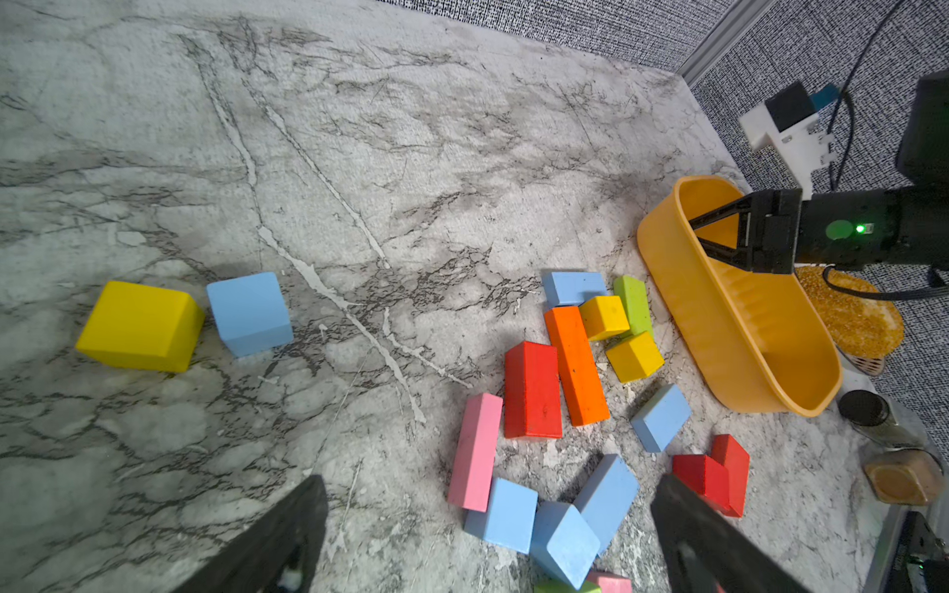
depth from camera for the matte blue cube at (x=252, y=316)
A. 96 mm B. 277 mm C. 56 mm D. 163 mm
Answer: D. 163 mm
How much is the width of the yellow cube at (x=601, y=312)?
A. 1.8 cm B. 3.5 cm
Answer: B. 3.5 cm
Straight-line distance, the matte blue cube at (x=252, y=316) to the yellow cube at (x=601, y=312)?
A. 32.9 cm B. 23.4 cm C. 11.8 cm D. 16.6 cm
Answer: B. 23.4 cm
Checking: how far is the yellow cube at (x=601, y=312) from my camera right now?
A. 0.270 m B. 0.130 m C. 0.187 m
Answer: A. 0.270 m
